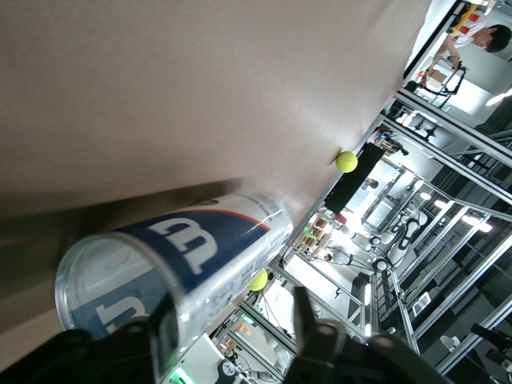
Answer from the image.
Sideways distance, fingertips to the can at column 198, row 254? Answer in meters. Use a full sentence. The off-center distance of the can at column 198, row 254 from the gripper centerline is 0.019 meters to the left.
From the camera, how far is the can at column 198, row 254? Answer in meters. Use a full sentence. From the viewpoint of this photo, the can at column 198, row 254 is 0.151 meters away.
Up or down, in the image from the gripper's camera, to point the fingers at the can at column 198, row 254? Use a full sentence. To point right at the can at column 198, row 254, the image-frame shift for the gripper is up.
